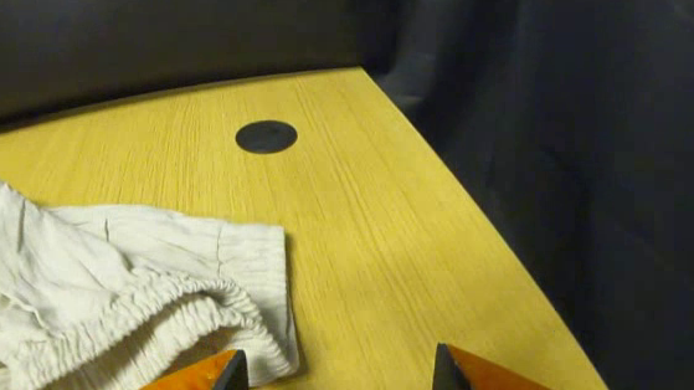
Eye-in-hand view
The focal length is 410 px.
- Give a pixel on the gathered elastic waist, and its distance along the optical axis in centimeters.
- 138,329, 16.0 cm
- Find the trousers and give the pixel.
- 40,298
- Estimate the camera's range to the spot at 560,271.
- 48.1 cm
